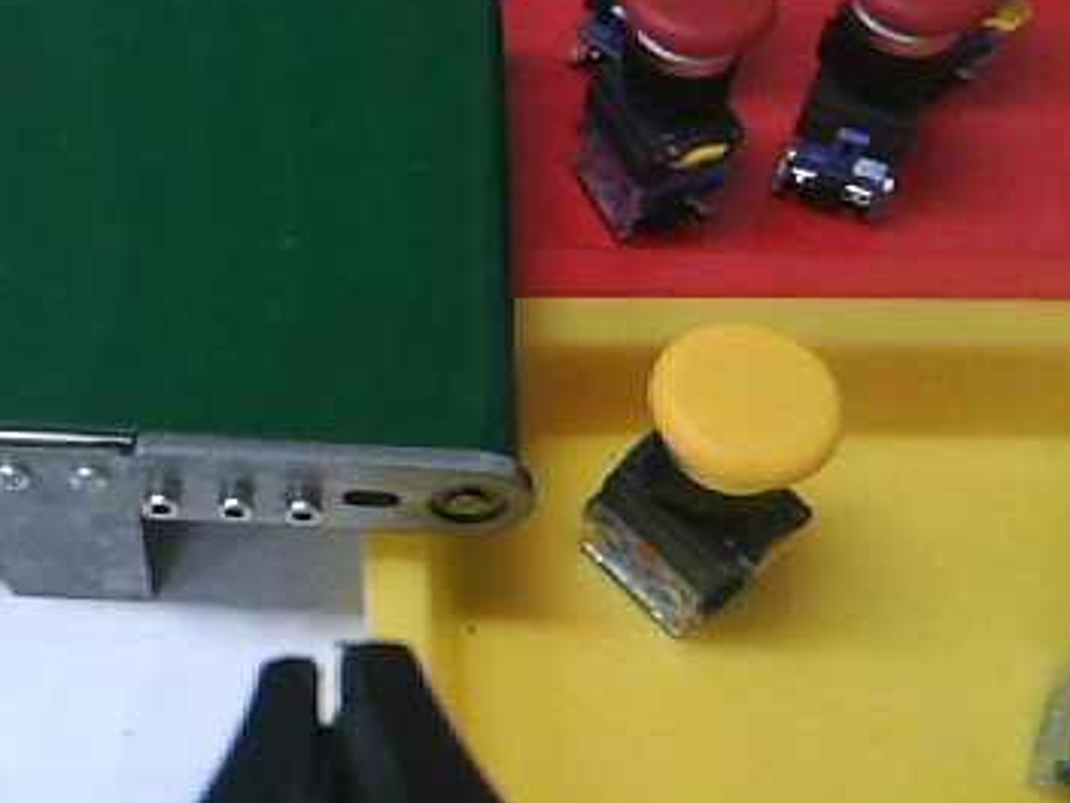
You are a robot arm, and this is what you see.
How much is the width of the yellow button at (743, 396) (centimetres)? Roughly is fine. about 4 centimetres
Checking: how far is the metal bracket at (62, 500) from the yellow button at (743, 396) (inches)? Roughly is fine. about 5 inches
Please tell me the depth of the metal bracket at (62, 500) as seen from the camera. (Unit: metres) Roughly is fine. about 0.31 metres
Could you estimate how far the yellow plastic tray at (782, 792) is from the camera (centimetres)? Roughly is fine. about 33 centimetres
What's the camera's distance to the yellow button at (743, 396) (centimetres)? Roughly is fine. about 29 centimetres
